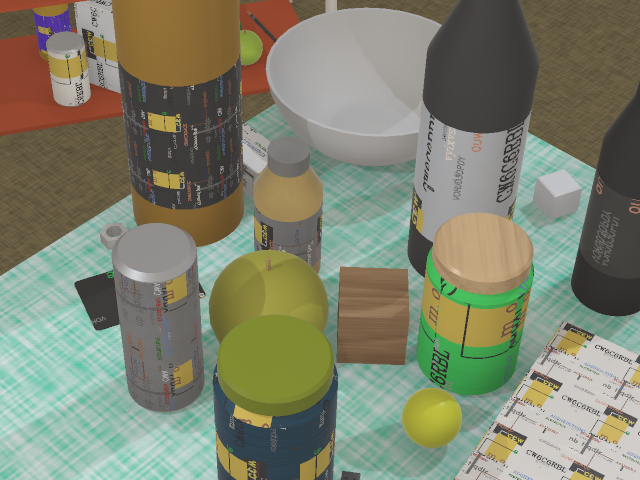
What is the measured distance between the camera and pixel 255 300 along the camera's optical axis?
853mm

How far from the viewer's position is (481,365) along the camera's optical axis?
2.825ft

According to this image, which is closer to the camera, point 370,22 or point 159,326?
point 159,326

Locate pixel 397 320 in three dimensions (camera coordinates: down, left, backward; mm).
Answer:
(55, -53, -876)

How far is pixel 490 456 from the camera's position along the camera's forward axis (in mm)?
819

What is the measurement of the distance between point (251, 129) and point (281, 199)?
0.157 m

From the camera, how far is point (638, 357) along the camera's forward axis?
0.883 metres

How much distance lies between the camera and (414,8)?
255.5 cm

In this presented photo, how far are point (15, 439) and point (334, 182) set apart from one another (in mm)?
342

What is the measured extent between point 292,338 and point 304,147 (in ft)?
0.706

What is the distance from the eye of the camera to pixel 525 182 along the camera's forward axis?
105.5 centimetres

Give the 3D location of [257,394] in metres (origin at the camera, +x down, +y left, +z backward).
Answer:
(0.084, 0.034, -0.695)

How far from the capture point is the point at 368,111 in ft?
3.647

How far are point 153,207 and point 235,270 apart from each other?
127 mm

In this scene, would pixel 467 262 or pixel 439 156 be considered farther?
pixel 439 156

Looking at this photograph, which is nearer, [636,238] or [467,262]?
[467,262]

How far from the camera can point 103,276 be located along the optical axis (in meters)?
0.964
